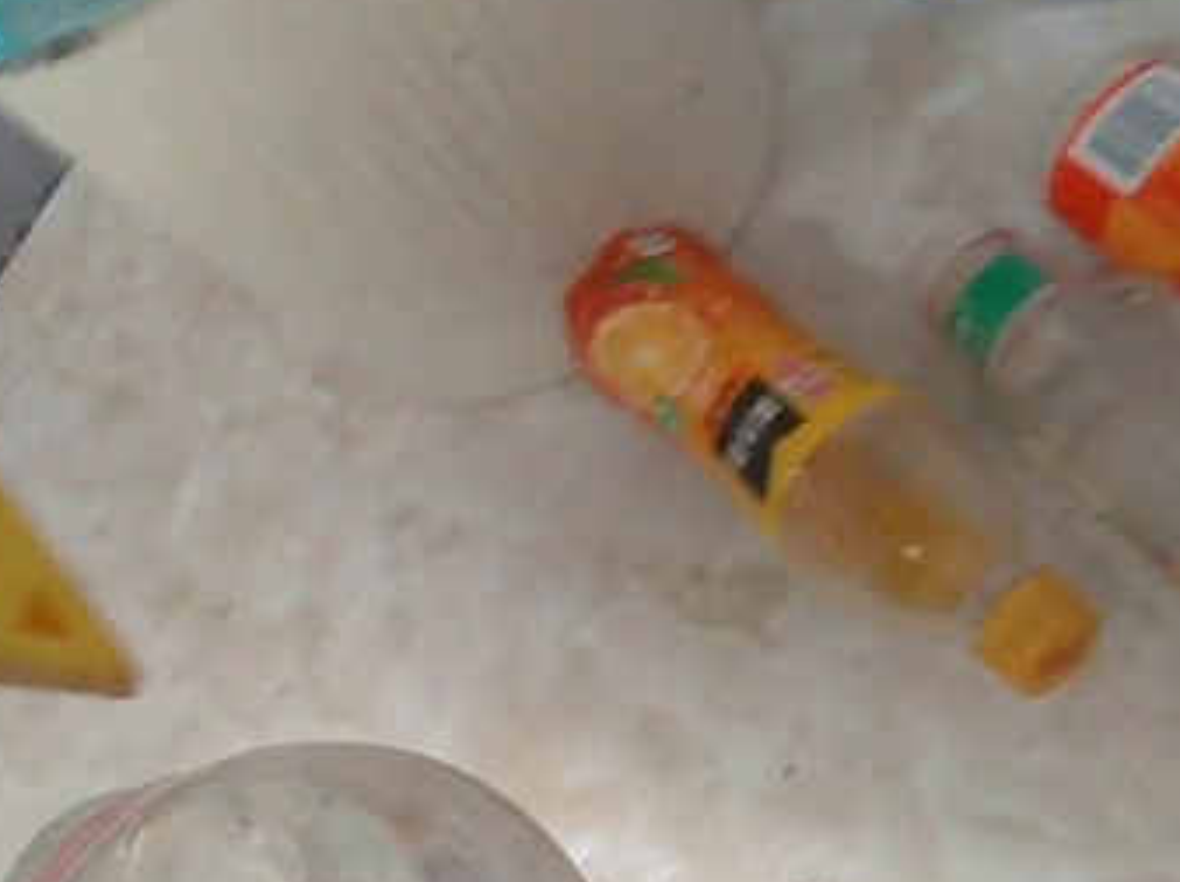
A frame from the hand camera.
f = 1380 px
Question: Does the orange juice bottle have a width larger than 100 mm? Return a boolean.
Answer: False

